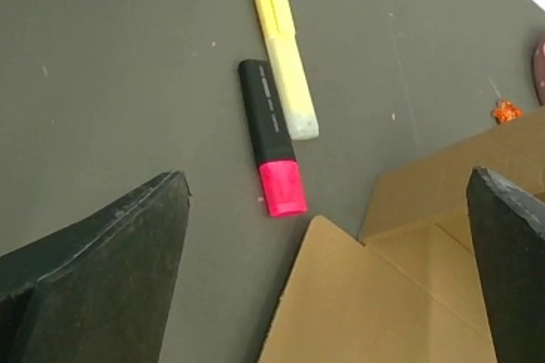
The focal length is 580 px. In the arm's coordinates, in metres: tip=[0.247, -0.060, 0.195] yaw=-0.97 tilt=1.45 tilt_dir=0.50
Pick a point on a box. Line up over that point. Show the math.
Box: at (374, 362)
Where the gripper would land: (75, 304)
Gap right in the picture: about 0.192 m
Gap up in the picture: about -0.008 m
Picture right, in the arm's axes = (cos(yaw), sin(yaw)) = (cos(-0.97), sin(-0.97)) = (0.565, -0.825)
Picture up, in the arm's axes = (-sin(yaw), cos(yaw)) = (0.825, 0.565)
Move = gap right * picture right + gap up * picture up = 0.192 * (0.565, -0.825) + (-0.008) * (0.825, 0.565) = (0.102, -0.163) m
Target = tip + move = (0.247, -0.060) + (0.102, -0.163) = (0.349, -0.223) m
Length of the move = sqrt(0.102^2 + (-0.163)^2) = 0.192 m
Already lined up (within 0.02 m)? 0.192 >= 0.02, so no
